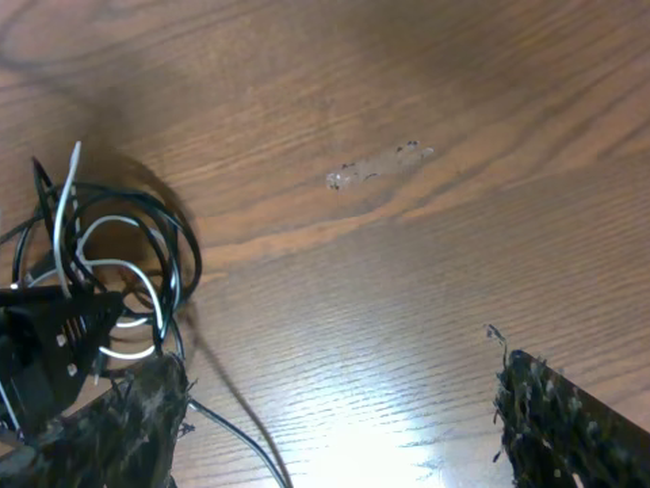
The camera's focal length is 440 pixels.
Judging from the image, how far is pixel (318, 164) from pixel (377, 194)? Use cm. Just the number.
Answer:
5.0
How far is pixel (348, 235) to pixel (331, 397)? Use cm. Just the number.
Answer:
12.4
Guess how far pixel (23, 248) is from the lens. Use cm. Just the number.
Answer:
38.3
I want to know how far pixel (301, 132) is from the camera. Use cm. Just the number.
Answer:
33.9
